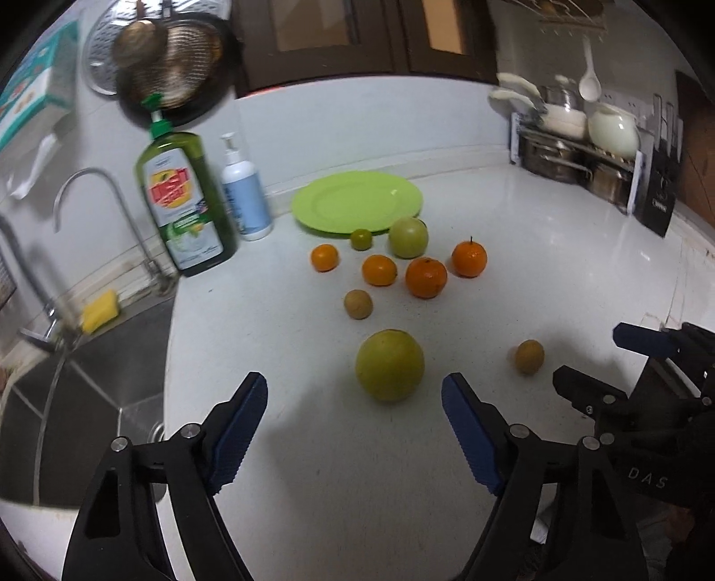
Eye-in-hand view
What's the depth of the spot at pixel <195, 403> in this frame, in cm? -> 21
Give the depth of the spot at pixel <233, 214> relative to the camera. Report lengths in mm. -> 403
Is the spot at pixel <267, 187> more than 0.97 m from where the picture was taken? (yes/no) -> No
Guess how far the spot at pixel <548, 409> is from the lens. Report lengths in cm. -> 16
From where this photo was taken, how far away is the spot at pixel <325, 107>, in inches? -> 17
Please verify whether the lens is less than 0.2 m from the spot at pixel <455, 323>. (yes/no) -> No
